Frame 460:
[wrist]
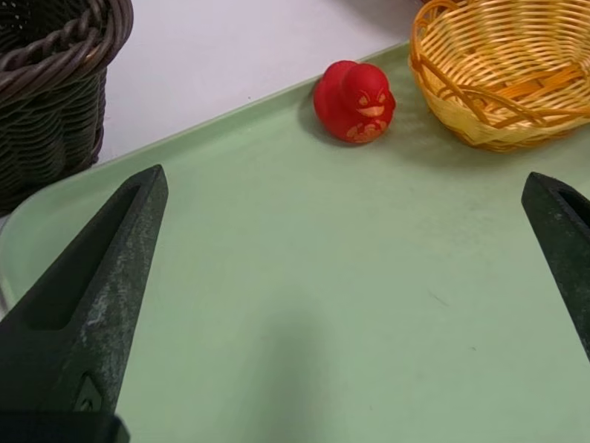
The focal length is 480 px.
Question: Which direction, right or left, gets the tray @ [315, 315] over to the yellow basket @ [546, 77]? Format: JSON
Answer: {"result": "right"}

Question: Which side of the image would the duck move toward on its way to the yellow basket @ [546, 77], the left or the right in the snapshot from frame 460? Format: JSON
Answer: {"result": "right"}

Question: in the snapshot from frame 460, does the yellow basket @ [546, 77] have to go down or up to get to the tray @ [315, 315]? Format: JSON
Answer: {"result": "down"}

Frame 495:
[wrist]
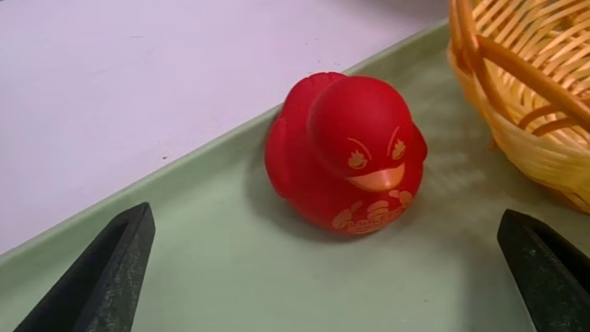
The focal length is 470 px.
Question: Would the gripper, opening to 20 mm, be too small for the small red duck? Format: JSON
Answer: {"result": true}

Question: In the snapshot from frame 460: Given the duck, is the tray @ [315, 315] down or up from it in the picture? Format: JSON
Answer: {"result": "down"}

